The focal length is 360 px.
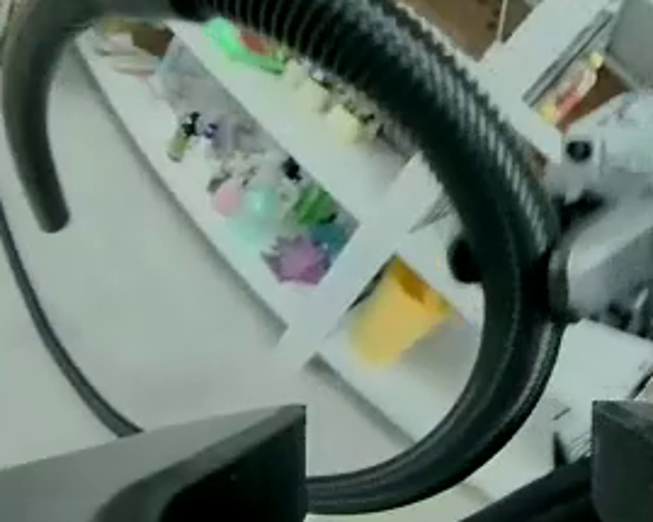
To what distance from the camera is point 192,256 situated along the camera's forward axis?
1383 mm

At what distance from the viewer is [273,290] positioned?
1.223 meters

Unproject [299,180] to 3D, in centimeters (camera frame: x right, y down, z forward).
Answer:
(-8.9, -24.8, 116.9)

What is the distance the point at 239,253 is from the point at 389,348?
0.576 meters

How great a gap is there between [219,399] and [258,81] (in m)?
0.969

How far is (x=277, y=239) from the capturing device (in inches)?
52.02

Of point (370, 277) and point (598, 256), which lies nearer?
point (598, 256)

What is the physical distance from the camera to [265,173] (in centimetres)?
116.4

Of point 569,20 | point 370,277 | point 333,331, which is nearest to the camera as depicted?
point 569,20

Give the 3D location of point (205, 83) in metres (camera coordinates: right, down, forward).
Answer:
(-0.577, -0.767, 1.600)

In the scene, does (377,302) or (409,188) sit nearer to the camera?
(409,188)

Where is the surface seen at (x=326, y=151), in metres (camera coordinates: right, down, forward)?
(-0.009, -0.314, 1.062)

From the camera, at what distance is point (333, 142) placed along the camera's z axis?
113.2 centimetres

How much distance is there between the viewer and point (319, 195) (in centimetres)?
131.6

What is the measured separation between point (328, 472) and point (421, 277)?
2.036ft

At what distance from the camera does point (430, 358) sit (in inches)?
49.89

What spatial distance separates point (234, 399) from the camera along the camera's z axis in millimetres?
1071

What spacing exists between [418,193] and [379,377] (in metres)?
0.596

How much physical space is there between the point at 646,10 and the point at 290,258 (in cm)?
127.0

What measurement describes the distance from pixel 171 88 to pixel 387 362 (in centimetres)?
144.6

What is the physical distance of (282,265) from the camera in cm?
126.4

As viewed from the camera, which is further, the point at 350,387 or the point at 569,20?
the point at 350,387

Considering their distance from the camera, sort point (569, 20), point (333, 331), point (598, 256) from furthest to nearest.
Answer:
point (333, 331) > point (569, 20) > point (598, 256)
